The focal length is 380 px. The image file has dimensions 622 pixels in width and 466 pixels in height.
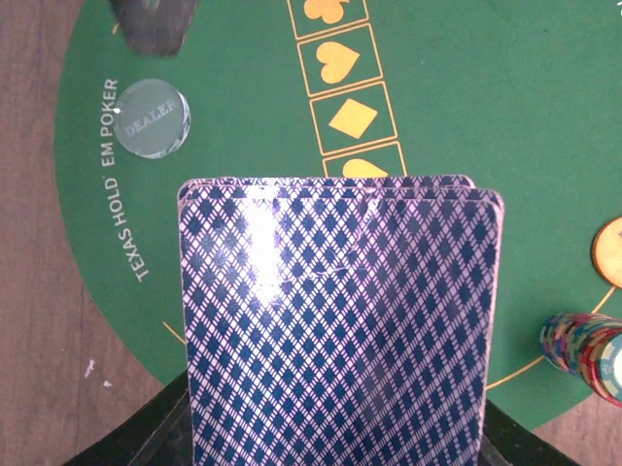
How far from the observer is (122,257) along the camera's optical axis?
0.974 feet

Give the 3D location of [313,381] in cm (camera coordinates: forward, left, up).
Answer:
(6.8, 0.0, -2.6)

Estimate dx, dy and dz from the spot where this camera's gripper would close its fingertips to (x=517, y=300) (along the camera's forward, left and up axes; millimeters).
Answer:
(158, -135, -8)

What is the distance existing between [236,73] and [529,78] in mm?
210

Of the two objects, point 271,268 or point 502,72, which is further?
point 502,72

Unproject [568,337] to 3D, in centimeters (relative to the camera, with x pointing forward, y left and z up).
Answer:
(22.1, -14.9, -5.9)

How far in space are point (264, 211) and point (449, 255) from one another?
0.033 metres

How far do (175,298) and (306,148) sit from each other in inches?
5.92

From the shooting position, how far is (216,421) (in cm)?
6.7

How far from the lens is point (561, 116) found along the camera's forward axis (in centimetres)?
25.4

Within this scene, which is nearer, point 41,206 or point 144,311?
point 144,311

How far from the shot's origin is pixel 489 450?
0.174ft

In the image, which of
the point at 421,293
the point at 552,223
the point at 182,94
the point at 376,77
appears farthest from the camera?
the point at 182,94

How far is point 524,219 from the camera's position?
0.254m

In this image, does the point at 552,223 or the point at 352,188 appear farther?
the point at 552,223

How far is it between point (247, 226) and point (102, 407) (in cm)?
30.6

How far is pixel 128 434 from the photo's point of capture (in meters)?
0.055

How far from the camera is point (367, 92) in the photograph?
274mm

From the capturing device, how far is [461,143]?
0.263 m

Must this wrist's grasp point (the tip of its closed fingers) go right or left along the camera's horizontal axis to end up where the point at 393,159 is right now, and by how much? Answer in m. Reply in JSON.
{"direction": "right", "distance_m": 0.054}

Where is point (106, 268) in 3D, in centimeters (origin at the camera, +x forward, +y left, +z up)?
(29.8, 16.5, -2.5)

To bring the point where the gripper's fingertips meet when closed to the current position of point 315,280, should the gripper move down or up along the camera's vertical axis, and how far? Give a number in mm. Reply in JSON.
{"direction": "up", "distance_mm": 27}

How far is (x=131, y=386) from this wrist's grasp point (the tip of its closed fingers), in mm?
258

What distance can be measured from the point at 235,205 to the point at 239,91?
246 mm

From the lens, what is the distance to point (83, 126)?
1.009 ft

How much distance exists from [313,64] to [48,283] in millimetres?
275

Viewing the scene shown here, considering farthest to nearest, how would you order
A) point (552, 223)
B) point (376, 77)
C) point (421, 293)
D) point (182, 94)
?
point (182, 94), point (376, 77), point (552, 223), point (421, 293)
